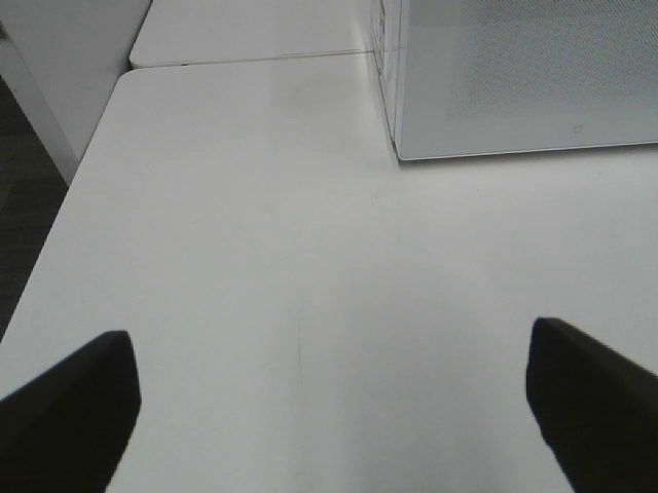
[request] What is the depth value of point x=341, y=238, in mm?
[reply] 471
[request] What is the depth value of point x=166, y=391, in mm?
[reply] 383
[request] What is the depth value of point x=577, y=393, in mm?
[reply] 100
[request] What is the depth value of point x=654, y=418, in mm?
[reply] 78
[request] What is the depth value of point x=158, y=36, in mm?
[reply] 748
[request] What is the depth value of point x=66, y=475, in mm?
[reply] 91
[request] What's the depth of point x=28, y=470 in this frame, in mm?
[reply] 79
